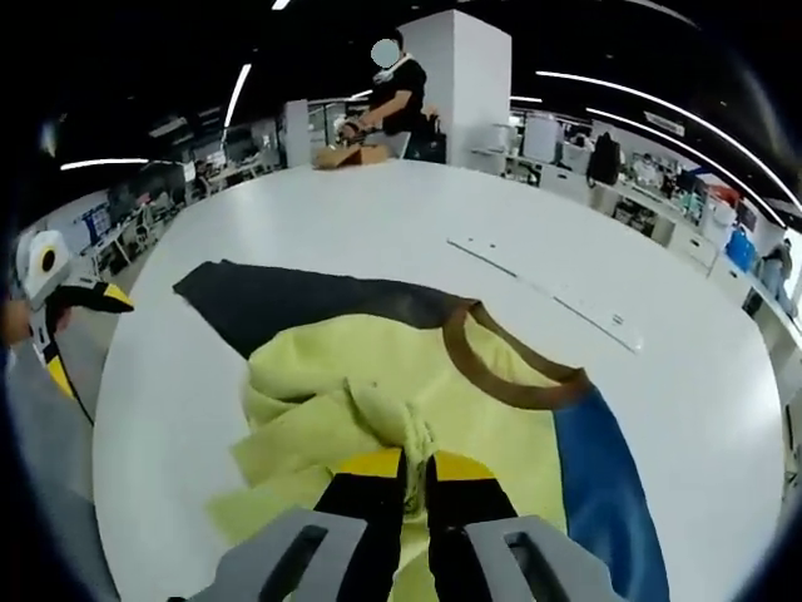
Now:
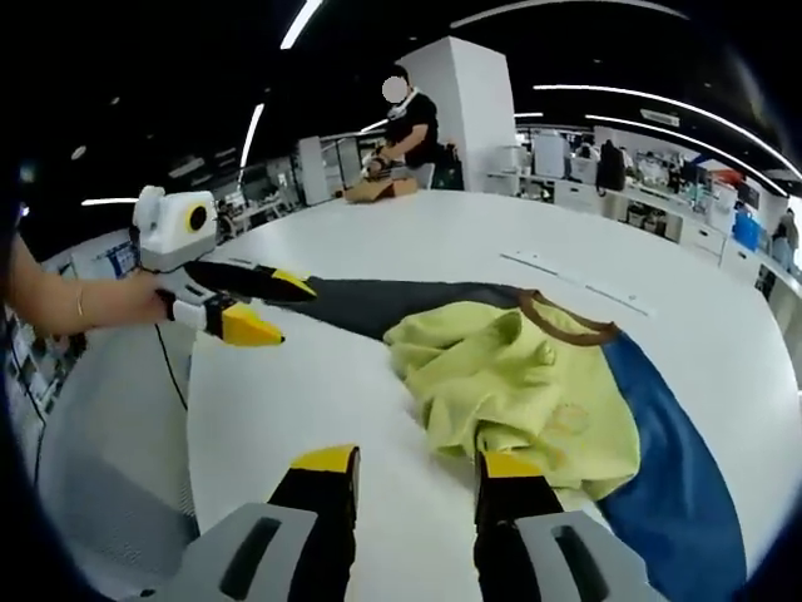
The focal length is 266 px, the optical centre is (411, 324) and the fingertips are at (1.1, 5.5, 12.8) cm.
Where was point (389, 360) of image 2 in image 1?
[242, 394]
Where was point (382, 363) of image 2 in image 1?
[237, 394]
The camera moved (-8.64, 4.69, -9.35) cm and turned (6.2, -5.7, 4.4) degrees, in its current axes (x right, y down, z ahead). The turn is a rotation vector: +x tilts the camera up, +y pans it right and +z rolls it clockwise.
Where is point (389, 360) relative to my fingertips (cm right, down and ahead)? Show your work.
Match in image 1: (242, 394)
Lens distortion: too large to triangulate
Depth ≈ 26.7 cm
Right of the camera = (x − centre x) × depth ÷ focal length = (389 − 411) × 26.7 ÷ 266 = -2.2 cm
Down from the camera = (y − centre y) × depth ÷ focal length = (360 − 324) × 26.7 ÷ 266 = 3.6 cm
Offset = (right, down, depth) − fingertips = (-2.2, 3.6, 26.7) − (1.1, 5.5, 12.8) = (-3.3, -1.9, 13.9) cm
Between the fingers? no
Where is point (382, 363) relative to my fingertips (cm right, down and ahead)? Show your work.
Match in image 1: (237, 394)
Lens distortion: too large to triangulate
Depth ≈ 26.3 cm
Right of the camera = (x − centre x) × depth ÷ focal length = (382 − 411) × 26.3 ÷ 266 = -2.9 cm
Down from the camera = (y − centre y) × depth ÷ focal length = (363 − 324) × 26.3 ÷ 266 = 3.9 cm
Offset = (right, down, depth) − fingertips = (-2.9, 3.9, 26.3) − (1.1, 5.5, 12.8) = (-4.0, -1.6, 13.5) cm
Between the fingers? no
